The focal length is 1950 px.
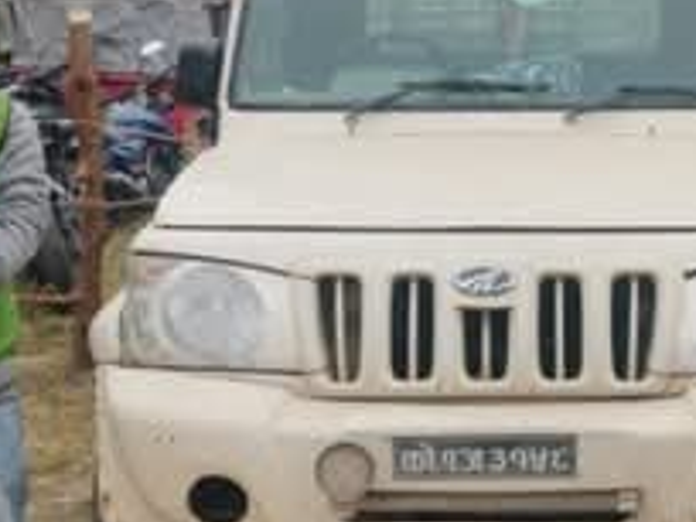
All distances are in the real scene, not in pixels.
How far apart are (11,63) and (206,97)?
37.6ft

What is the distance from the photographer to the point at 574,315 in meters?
3.88

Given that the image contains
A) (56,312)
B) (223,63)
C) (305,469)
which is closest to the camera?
(305,469)

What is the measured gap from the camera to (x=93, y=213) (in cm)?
809

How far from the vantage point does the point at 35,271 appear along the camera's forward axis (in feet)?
32.3

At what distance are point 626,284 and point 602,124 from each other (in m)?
1.00

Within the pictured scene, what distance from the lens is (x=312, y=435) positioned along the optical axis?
3839mm

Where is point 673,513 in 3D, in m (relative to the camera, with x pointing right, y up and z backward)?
(0.64, -0.50, -3.81)

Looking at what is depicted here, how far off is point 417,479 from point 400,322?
1.03 feet

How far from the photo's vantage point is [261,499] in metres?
3.90

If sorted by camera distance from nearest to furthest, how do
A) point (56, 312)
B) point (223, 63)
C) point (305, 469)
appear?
1. point (305, 469)
2. point (223, 63)
3. point (56, 312)

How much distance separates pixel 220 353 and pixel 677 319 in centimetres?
93

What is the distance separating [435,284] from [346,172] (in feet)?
1.84

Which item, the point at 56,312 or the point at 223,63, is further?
the point at 56,312

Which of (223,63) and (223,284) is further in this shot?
(223,63)

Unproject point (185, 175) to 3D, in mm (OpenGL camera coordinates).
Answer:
(-368, 196, -4509)

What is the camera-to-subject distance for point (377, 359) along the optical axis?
3.89 m

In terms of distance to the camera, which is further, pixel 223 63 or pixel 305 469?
pixel 223 63

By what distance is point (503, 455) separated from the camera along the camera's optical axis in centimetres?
383

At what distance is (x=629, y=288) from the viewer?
3.89 metres

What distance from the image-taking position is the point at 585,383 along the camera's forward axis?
387 centimetres

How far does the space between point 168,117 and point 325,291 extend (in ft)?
30.8

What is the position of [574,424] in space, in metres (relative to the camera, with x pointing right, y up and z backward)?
(0.45, -0.32, -3.82)
